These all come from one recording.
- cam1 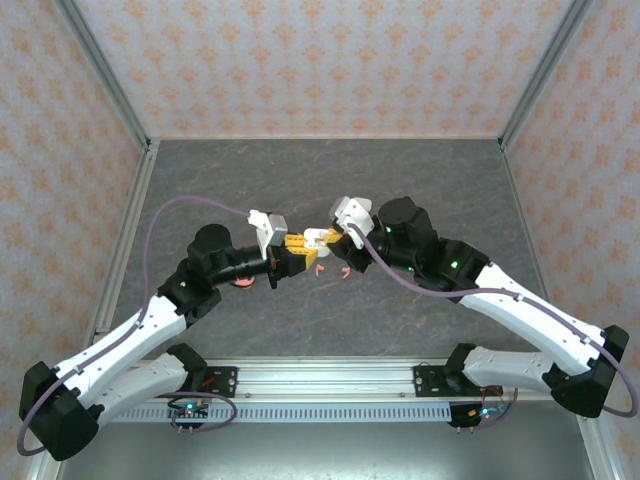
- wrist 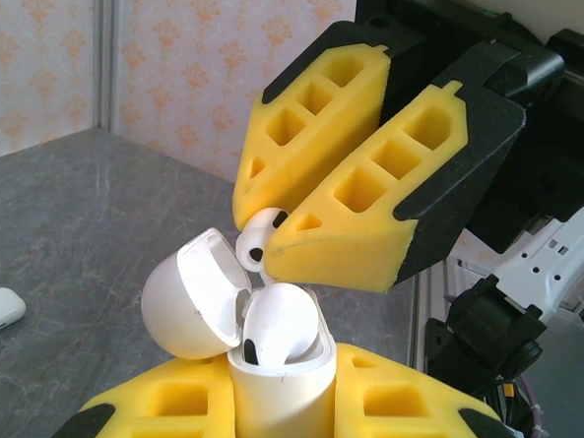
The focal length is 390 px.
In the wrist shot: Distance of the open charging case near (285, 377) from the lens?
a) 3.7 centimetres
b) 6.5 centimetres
b
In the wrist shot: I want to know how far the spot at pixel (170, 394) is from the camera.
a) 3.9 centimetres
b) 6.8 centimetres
b
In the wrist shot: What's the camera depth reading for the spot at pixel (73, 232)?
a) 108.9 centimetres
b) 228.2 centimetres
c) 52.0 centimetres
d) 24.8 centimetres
c
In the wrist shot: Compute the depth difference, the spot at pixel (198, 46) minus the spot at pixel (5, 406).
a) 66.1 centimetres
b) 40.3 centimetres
b
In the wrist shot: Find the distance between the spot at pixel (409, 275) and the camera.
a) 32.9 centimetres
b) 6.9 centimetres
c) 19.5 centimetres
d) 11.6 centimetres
d
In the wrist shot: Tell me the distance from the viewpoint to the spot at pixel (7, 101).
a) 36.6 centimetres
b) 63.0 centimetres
b
